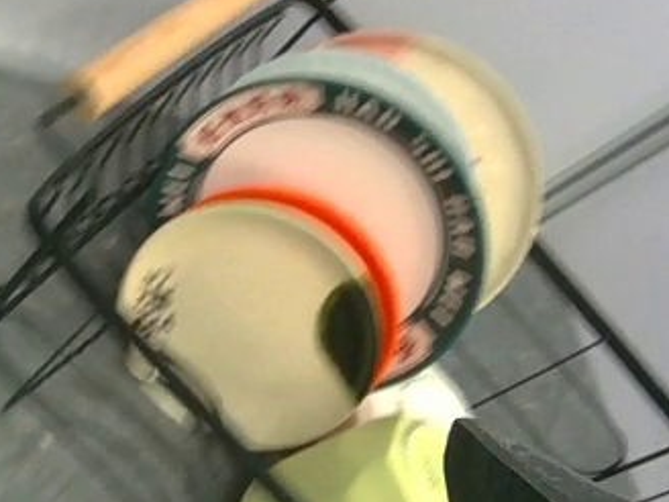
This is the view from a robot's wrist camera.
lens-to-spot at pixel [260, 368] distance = 20.0 inches
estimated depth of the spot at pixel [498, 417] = 29.8 inches
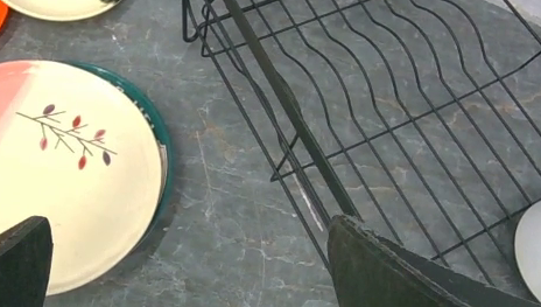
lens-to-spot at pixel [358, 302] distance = 4.9 inches
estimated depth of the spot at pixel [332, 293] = 17.1 inches
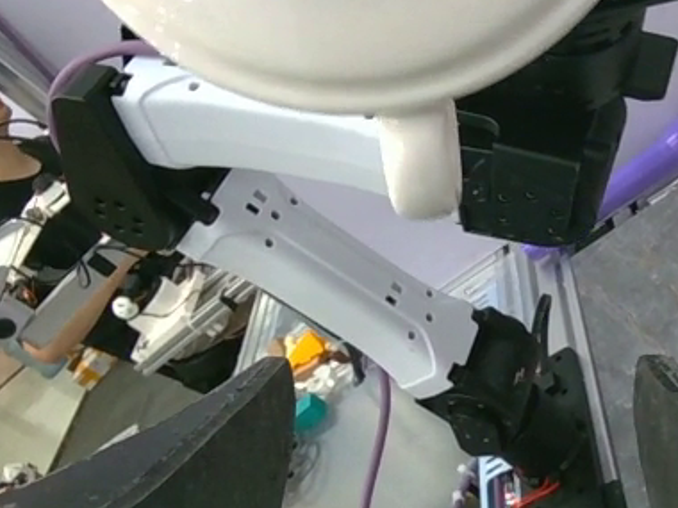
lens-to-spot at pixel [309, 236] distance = 19.4 inches
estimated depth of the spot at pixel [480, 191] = 12.9 inches
